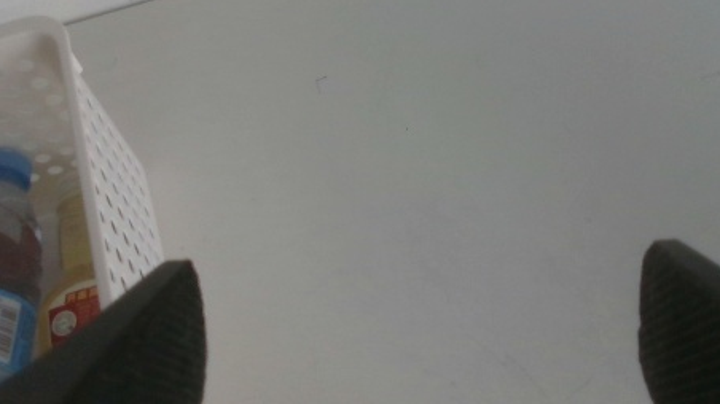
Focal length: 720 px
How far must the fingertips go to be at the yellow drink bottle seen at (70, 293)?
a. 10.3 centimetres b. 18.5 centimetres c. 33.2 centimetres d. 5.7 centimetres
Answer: c
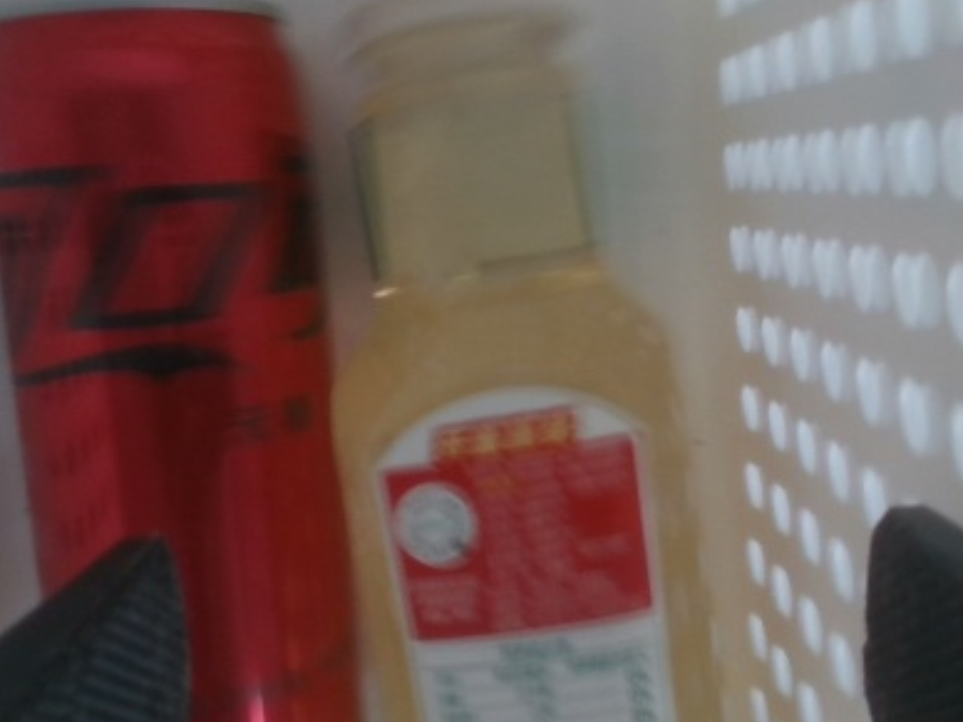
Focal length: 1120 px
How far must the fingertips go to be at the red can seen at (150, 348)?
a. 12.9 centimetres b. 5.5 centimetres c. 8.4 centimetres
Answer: c
